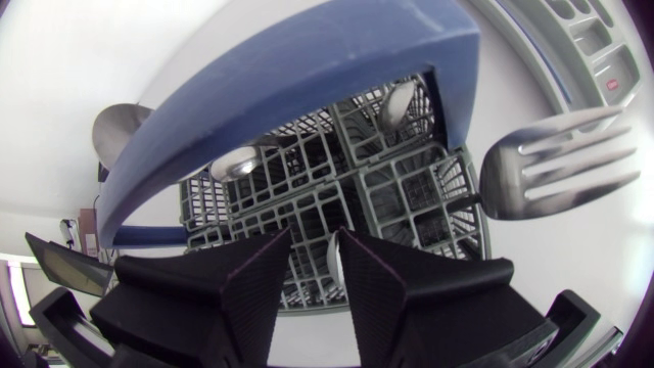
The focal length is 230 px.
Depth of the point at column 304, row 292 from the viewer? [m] It's roughly 0.13 m from the lens.
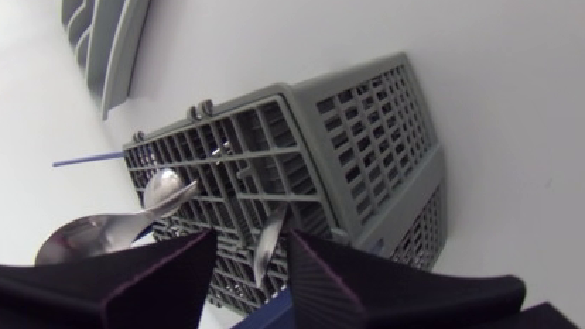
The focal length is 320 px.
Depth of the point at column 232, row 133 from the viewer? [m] It's roughly 0.13 m from the lens.
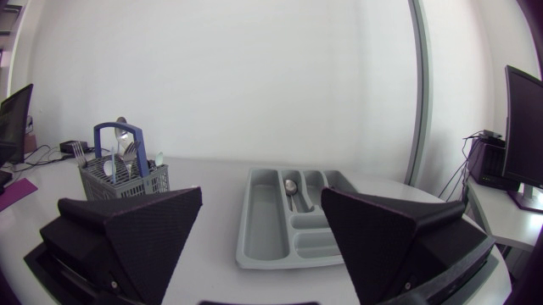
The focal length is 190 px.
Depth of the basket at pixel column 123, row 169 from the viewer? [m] It's roughly 0.32 m from the lens.
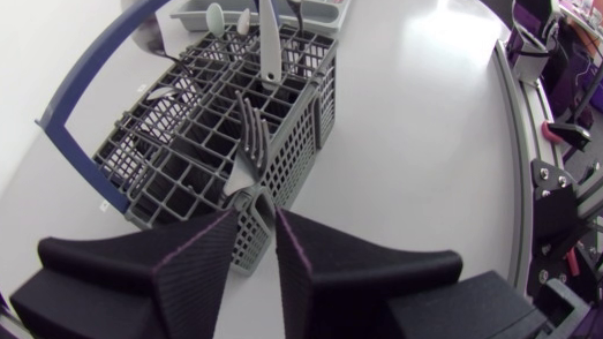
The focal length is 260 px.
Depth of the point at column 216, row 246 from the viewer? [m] It's roughly 0.08 m from the lens.
